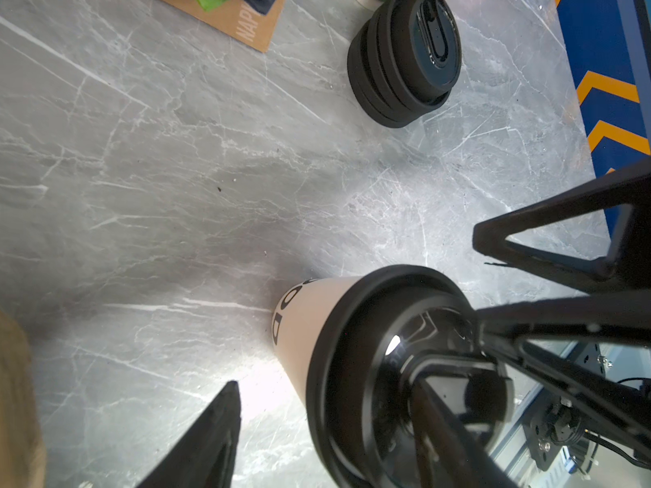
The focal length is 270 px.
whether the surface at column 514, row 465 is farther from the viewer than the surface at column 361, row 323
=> Yes
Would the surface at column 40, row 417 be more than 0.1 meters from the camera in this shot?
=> Yes
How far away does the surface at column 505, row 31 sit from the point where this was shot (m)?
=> 0.359 meters
